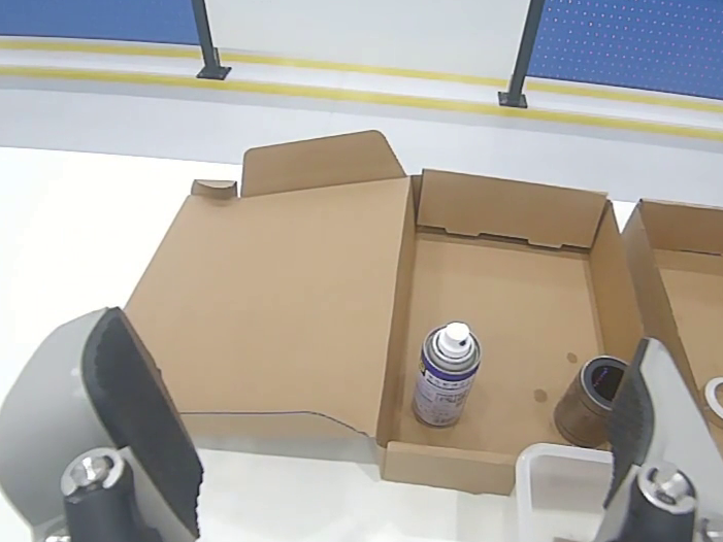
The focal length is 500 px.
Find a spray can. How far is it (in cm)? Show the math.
Position in the image: (448, 367)
Edges: (419, 369), (473, 378)
Apparent span = sqrt((473 - 419)^2 + (378 - 369)^2) = 55 px
True span: about 4.1 cm
Distance from the camera = focal length * true span / apparent span = 500 * 4.1 / 55 = 37.3 cm
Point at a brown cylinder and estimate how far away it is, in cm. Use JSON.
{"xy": [581, 416], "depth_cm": 39.5}
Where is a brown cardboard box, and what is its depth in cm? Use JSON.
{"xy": [287, 303], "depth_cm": 44.9}
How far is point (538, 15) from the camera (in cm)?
213.0
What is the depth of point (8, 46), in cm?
241.3
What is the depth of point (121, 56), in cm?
241.1
